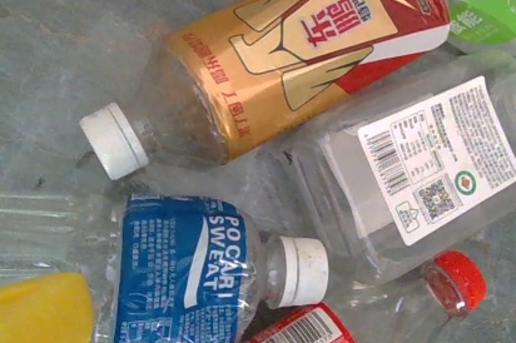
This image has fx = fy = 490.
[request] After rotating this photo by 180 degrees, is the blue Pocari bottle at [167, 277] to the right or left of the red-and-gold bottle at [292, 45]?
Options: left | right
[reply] right
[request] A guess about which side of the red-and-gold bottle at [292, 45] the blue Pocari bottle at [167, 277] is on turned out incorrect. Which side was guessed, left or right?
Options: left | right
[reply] right
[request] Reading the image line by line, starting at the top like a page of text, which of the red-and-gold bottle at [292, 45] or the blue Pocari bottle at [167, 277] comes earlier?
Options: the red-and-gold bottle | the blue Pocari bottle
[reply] the red-and-gold bottle
